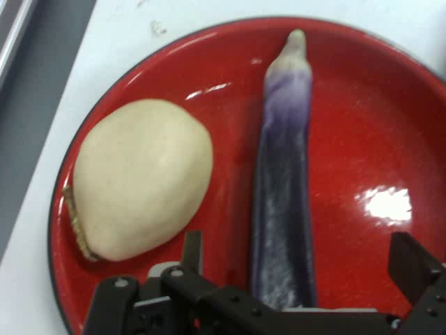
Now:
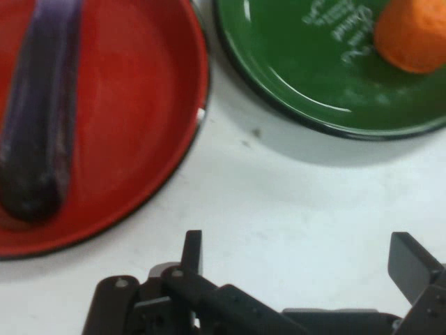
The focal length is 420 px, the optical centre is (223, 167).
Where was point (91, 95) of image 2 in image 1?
[325, 213]
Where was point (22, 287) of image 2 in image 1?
out of view
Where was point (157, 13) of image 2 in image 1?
[402, 112]
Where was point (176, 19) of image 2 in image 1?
[436, 121]
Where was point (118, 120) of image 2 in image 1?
[363, 244]
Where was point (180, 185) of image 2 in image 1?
out of view
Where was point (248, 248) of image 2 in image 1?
out of view
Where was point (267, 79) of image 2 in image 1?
out of view
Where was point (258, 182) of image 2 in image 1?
out of view
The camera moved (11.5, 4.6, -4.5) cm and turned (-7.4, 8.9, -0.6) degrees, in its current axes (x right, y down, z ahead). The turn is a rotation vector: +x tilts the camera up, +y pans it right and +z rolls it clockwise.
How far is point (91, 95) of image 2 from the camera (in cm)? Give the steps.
Match in image 1: (325, 213)
Lens distortion: small
Corrected for the turn = (325, 213) rotated by (7.4, -8.9, 0.6) degrees = (257, 159)
Disparity in x = 257 - 91 = 166 px
Pixels from centre = 257 - 223 = 34 px
Depth = (focal length × move right - pixels from centre × move ahead) / disparity = (420 × 11.5 - 34 × (-4.5)) / 166 = (4830 - (-153)) / 166 = 4983 / 166 = 30.0 cm
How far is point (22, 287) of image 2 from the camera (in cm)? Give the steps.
Match in image 1: out of view, so can't triangulate
Depth by eye ≈ 27.2 cm
